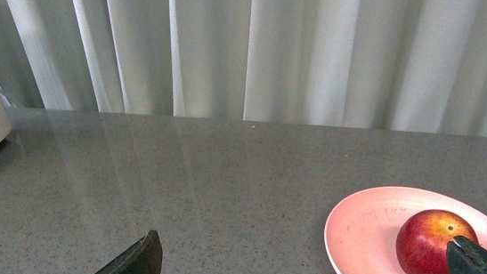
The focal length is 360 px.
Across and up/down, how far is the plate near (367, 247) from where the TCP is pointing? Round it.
Right: 11 cm, then down: 23 cm.
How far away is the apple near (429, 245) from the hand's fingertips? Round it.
30 cm.
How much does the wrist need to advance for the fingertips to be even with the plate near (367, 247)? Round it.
25 cm.
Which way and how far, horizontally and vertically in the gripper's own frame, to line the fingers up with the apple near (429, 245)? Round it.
Right: 15 cm, then down: 17 cm.
